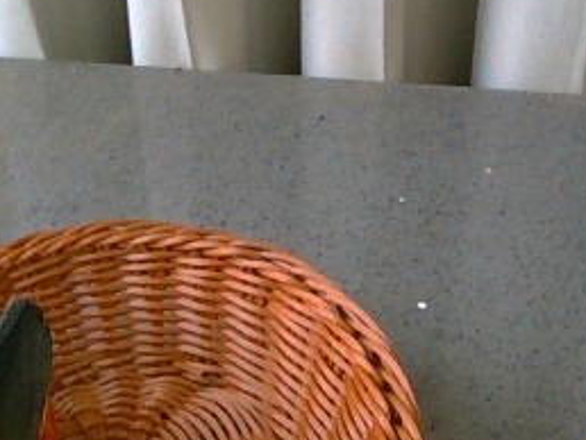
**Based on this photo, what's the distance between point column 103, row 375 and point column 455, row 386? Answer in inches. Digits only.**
6.3

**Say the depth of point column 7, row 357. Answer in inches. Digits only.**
3.6

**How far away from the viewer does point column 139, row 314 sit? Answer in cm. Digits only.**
41.3

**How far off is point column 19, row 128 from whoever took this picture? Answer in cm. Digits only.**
62.9

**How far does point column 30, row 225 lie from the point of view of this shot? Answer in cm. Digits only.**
53.6

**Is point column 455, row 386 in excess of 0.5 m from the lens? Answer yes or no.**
No

